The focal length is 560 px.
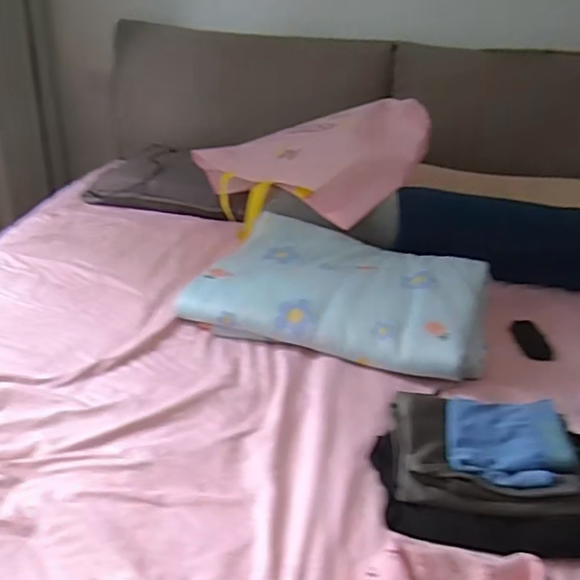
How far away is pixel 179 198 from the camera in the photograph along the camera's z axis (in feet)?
5.019

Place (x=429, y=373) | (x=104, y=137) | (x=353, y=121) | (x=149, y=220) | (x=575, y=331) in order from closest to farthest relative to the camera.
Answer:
(x=429, y=373) → (x=575, y=331) → (x=353, y=121) → (x=149, y=220) → (x=104, y=137)

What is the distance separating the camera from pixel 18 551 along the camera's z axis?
60.1 centimetres

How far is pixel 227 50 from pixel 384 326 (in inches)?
41.77

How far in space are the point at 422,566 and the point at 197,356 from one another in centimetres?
49.5

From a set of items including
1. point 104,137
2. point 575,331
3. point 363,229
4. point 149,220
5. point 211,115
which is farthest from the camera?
point 104,137

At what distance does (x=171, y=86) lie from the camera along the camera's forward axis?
1.647 m

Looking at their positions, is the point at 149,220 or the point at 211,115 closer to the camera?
the point at 149,220

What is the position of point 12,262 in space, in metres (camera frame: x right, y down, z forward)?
(-0.595, -0.059, 1.211)

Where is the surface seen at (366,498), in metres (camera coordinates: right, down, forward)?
(0.091, 0.250, 0.676)

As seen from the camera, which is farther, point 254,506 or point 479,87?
point 479,87

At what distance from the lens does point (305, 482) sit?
690mm

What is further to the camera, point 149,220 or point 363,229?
point 149,220

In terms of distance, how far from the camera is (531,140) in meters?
1.856

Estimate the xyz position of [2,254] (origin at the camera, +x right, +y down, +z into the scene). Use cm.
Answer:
(-63.9, -8.0, 125.5)

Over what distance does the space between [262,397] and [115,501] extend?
266 millimetres

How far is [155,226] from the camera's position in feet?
4.803

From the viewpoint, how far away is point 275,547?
60.7 centimetres

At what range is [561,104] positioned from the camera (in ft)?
5.801

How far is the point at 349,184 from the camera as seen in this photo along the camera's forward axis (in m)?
1.197

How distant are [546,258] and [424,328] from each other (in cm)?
56.0

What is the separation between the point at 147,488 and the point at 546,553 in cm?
46.4

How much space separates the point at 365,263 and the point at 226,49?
0.873 m
